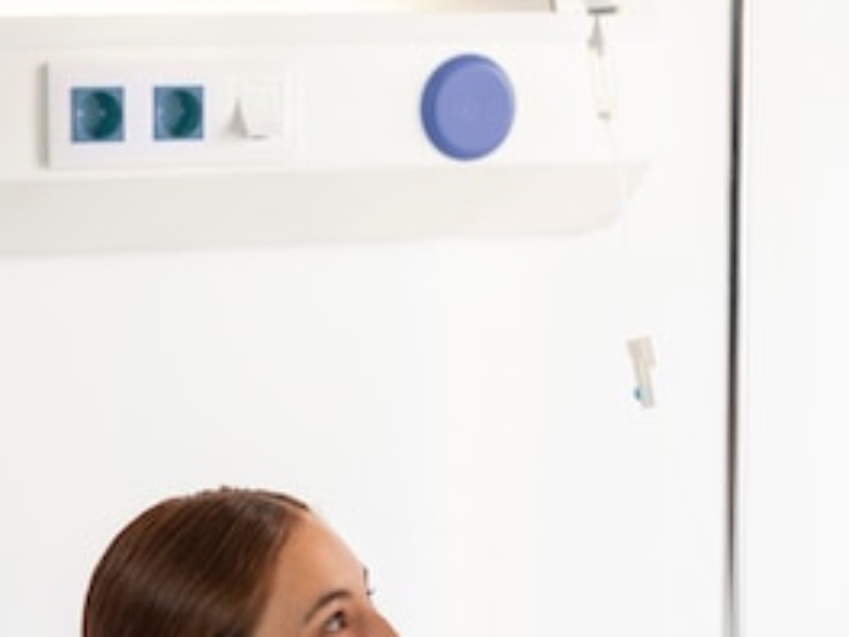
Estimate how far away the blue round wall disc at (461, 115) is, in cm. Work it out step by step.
Edges: (468, 53), (468, 164)
Physical size ≈ 10.9 cm
Size in the image = 164 − 53 = 111 px
Focal length ≈ 2930 px
Distance from the camera = focal length × physical size / size in the image = 2930 × 10.9 / 111 = 287.7 cm
